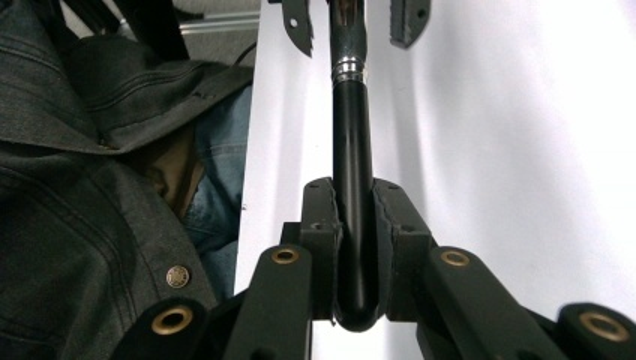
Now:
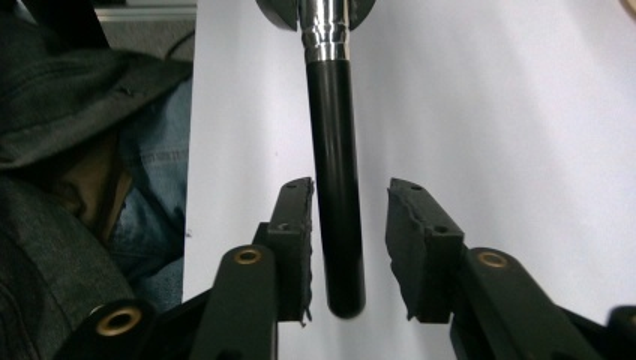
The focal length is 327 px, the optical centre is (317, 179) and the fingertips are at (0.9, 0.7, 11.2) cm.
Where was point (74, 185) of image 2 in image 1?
[160, 170]
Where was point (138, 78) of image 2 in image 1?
[210, 84]
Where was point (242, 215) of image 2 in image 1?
[287, 195]
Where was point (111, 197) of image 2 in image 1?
[188, 182]
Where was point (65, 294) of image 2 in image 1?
[151, 255]
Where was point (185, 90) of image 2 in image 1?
[248, 94]
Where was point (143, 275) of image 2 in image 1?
[209, 249]
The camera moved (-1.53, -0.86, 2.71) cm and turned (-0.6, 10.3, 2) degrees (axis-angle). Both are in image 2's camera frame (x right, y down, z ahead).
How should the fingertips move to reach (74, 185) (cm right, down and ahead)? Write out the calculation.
Same point in image 1: (160, 170)
Lens distortion: small
Without the rotation = (160, 170) rotated by (0.6, -10.3, -2) degrees = (80, 173)
Disparity in y = 173 - 185 = -12 px
Pixels from centre = 173 - 179 = -6 px
Depth = (focal length * move down - pixels from centre * move ahead) / disparity = (327 * (-0.86) - (-6) * 2.71) / (-12) = (-281.22 - (-16.26)) / (-12) = -264.96 / (-12) = 22.1 cm
Right of the camera ~ -16.6 cm
Down from the camera ~ 0.4 cm
Offset = (right, down, depth) - fingertips = (-16.6, 0.4, 22.1) - (0.9, 0.7, 11.2) = (-17.5, -0.3, 10.9) cm
Between the fingers? no
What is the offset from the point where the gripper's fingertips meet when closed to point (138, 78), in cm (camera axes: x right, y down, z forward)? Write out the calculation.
Same point in image 1: (210, 84)
Lens distortion: small
Without the rotation = (210, 84) rotated by (0.6, -10.3, -2) degrees = (136, 78)
Disparity in x = 136 - 138 = -2 px, too small to triangulate
Depth ~ 27.4 cm
Right of the camera = (x - centre x) * depth / focal length = (138 - 317) * 27.4 / 327 = -15.0 cm
Down from the camera = (y - centre y) * depth / focal length = (78 - 179) * 27.4 / 327 = -8.5 cm
Offset = (right, down, depth) - fingertips = (-15.0, -8.5, 27.4) - (0.9, 0.7, 11.2) = (-15.9, -9.2, 16.2) cm
Between the fingers? no
